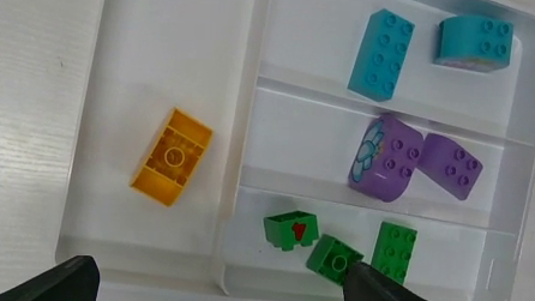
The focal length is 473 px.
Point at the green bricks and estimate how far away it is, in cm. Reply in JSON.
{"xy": [393, 251], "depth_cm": 40.1}
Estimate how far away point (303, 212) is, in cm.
36.9
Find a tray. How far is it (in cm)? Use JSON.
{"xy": [187, 20], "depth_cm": 34.4}
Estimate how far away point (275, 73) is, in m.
0.365
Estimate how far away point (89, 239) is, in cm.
34.1
